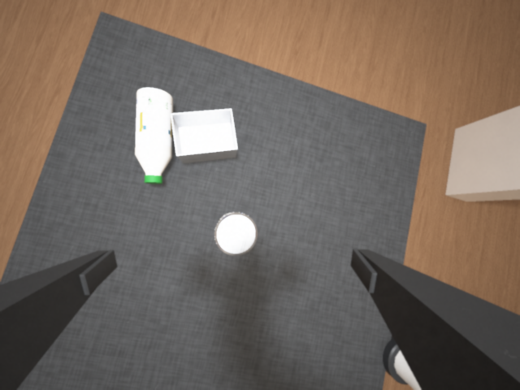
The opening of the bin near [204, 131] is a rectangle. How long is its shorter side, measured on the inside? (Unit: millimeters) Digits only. 73
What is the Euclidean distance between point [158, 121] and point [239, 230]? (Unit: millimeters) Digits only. 244
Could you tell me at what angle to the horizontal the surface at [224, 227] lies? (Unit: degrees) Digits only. 1
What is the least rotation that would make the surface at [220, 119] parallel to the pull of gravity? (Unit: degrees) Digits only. 1
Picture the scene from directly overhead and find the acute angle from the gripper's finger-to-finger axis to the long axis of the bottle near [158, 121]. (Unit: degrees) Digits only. 89
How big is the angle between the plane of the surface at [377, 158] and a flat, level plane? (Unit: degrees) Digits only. 0
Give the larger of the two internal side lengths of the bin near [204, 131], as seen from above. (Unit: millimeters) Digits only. 105
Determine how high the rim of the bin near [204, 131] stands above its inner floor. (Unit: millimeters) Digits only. 62
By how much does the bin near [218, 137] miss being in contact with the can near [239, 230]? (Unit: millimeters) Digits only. 114
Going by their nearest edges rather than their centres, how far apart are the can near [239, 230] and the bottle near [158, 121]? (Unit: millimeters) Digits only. 127
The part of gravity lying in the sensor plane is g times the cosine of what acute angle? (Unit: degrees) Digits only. 80
